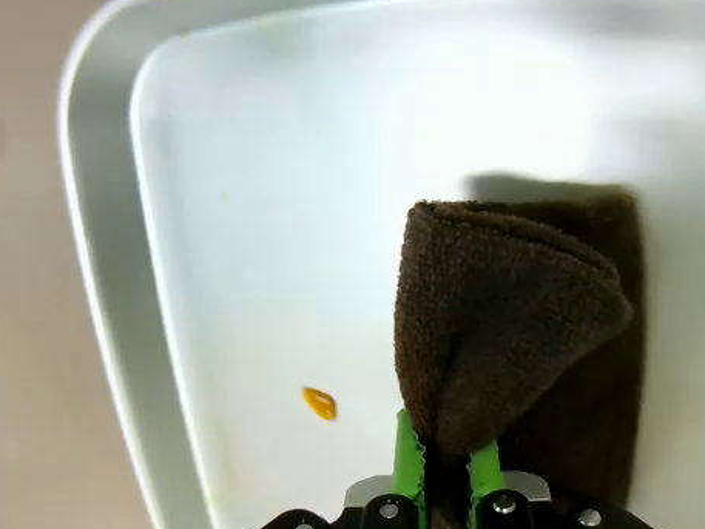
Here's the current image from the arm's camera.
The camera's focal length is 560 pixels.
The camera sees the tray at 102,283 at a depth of 20.6 centimeters.
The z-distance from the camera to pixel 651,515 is 16.8 centimeters.
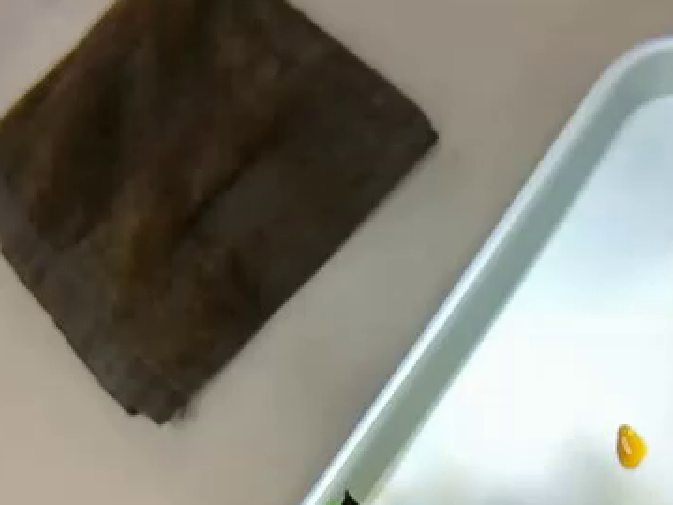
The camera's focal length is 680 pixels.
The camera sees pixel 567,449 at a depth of 22.8 centimeters.
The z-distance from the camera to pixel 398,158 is 25.7 centimeters.
